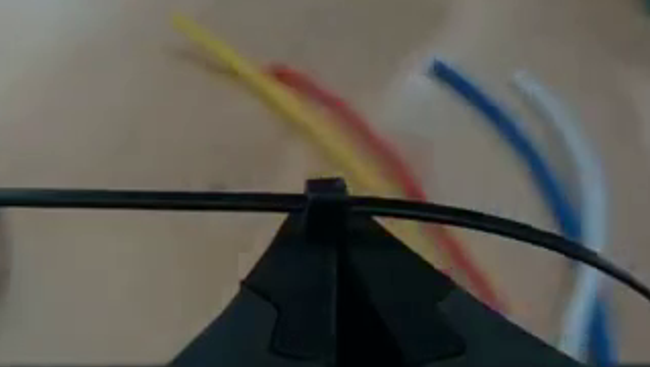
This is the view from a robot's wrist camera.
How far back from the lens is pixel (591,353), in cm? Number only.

17.9

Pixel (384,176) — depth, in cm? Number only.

20.7

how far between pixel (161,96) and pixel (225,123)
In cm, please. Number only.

2.2

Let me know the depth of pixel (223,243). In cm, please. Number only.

16.9

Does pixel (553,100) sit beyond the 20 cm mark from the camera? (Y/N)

Y.

